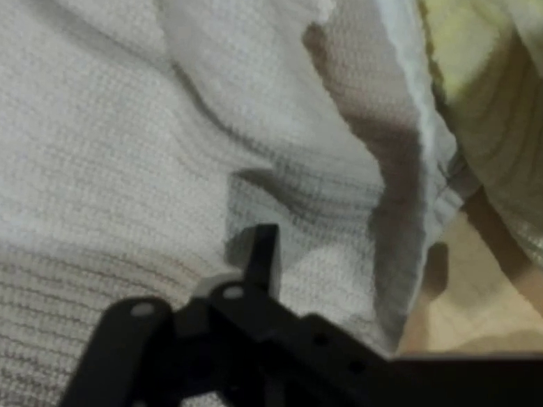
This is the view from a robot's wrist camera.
I need the actual distance from point (357,274) to point (355,318), not the on-screen one. Measure in centimeters. 1.8 centimetres
From the camera, how far is point (451,14)? Measure in centimeters. 14.5 centimetres
Where along the depth axis is point (357,274), counting from the camera? Measure in centimeters. 19.2 centimetres
8.4 centimetres: is point (466,125) farther than that from the camera? Answer yes or no. Yes
Give me the range from the camera to point (194,124). Measure in centimeters. 16.7 centimetres
From the camera, how far is point (472,379)? Measure in centimeters. 8.8 centimetres
In this image, which is closer: point (372,49) or point (355,318)? Point (372,49)
what is distance between point (194,124) and point (372,49)
Measure in centimeters. 6.1 centimetres
